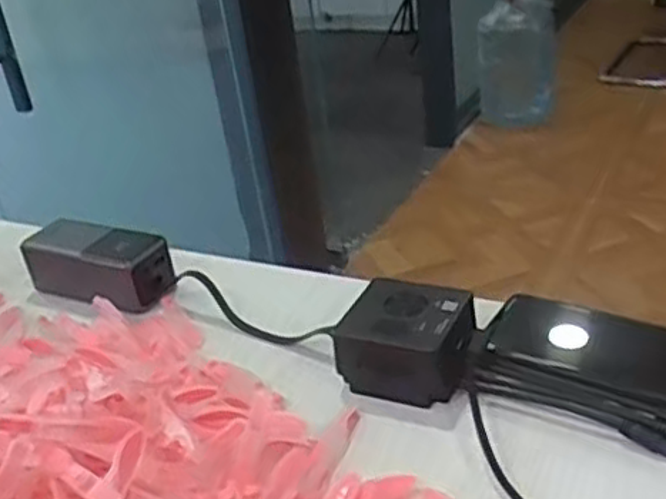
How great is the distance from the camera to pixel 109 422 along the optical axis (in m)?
0.448

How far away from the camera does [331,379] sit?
571mm

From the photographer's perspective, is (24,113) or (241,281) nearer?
(241,281)

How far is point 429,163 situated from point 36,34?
1.414 metres

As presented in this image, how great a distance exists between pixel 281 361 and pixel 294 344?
0.071ft

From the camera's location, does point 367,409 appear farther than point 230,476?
Yes

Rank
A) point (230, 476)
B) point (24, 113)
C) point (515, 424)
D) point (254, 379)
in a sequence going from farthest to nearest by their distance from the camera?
point (24, 113) > point (254, 379) > point (515, 424) > point (230, 476)

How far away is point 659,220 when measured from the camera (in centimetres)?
245.4

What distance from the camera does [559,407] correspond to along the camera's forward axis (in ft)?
1.692

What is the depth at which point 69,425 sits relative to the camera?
444 millimetres

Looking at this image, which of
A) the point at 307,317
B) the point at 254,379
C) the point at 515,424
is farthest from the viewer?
the point at 307,317

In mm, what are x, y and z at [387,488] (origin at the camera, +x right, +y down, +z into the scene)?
(31, 136, 468)

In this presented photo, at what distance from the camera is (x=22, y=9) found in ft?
6.540

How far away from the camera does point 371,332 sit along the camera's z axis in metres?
0.532

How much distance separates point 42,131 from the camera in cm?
211.4

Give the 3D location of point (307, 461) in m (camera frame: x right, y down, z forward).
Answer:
(-0.014, 0.120, 0.464)

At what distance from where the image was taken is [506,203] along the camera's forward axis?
2.617 meters

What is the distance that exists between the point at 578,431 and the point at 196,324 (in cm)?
30.5

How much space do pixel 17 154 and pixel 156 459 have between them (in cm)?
186.0

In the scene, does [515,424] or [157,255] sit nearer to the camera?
[515,424]

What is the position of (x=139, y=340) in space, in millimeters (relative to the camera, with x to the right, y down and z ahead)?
(-145, 68, 618)

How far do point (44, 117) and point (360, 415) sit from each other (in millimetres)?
1803

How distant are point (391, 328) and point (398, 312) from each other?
0.76 inches
